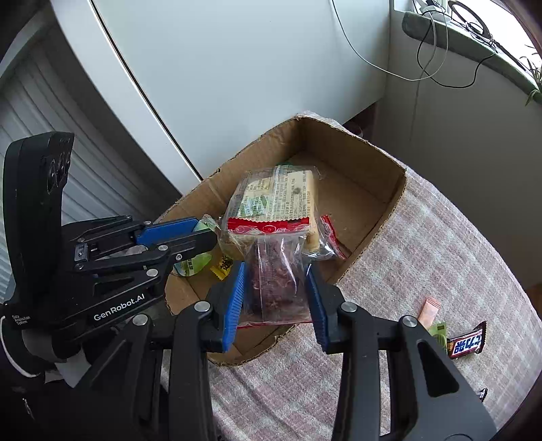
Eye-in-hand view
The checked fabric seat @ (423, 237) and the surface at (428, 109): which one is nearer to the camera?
the checked fabric seat @ (423, 237)

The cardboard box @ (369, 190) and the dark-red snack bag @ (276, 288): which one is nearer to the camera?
the dark-red snack bag

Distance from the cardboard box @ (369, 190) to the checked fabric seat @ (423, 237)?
~9.2 centimetres

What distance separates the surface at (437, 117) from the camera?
~40.4 centimetres

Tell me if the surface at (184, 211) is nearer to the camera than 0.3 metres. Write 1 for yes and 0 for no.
1

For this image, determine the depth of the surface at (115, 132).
~27.3 centimetres

